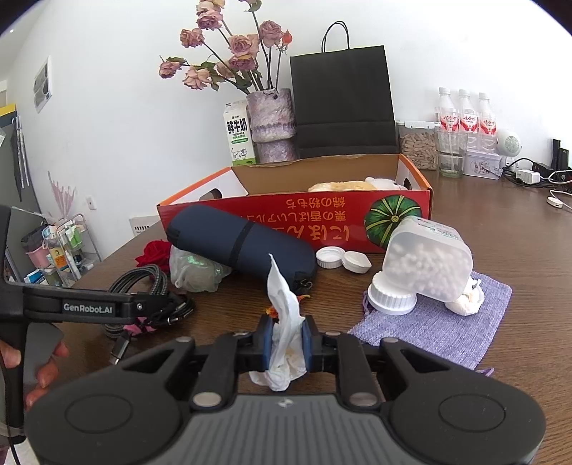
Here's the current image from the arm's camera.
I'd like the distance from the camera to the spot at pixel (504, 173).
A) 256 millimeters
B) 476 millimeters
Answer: B
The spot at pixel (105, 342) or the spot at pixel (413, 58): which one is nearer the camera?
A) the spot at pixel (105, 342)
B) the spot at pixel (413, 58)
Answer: A
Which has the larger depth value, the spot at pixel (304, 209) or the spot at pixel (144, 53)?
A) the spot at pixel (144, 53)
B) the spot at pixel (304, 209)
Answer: A
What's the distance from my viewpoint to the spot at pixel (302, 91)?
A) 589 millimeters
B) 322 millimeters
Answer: A
